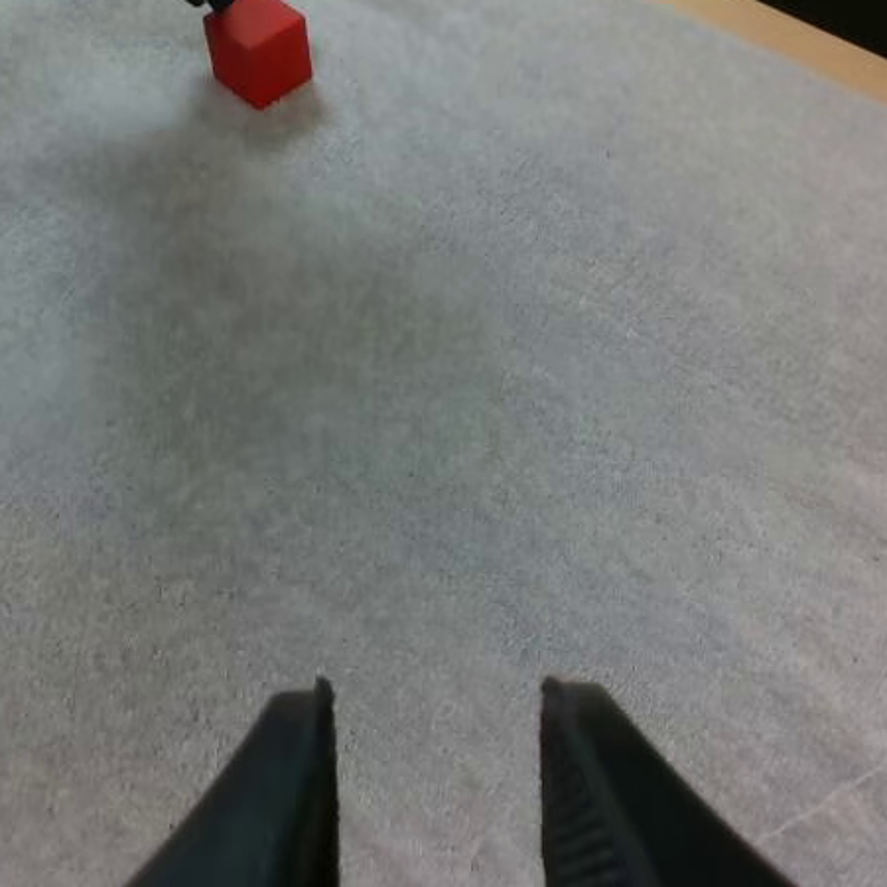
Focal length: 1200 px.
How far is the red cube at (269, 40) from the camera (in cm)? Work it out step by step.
True size ≈ 5.8 cm
Opposite edges: (216, 73), (304, 20)
Size in pixels = √((304 - 216)² + (73 - 20)²) = 103 px
Depth = focal length × true size / size in pixels = 1200 × 5.8 / 103 = 67.6 cm
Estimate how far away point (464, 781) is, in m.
0.425
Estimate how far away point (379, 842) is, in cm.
41.5
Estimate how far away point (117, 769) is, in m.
0.437
